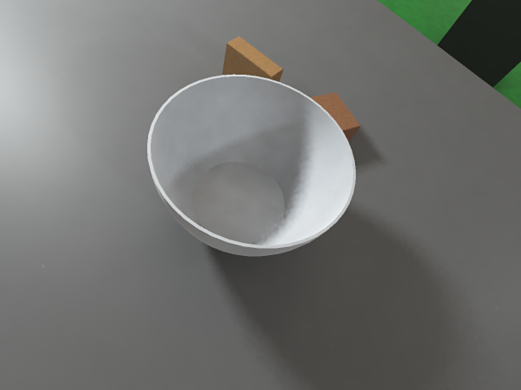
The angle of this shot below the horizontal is 58 deg.
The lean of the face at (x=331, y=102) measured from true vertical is 90 deg.
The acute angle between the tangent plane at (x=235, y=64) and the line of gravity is 0 deg.
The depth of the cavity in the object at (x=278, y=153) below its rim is 8 centimetres.
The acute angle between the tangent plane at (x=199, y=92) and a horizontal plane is 84 deg.
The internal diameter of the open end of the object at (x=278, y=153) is 16 centimetres.
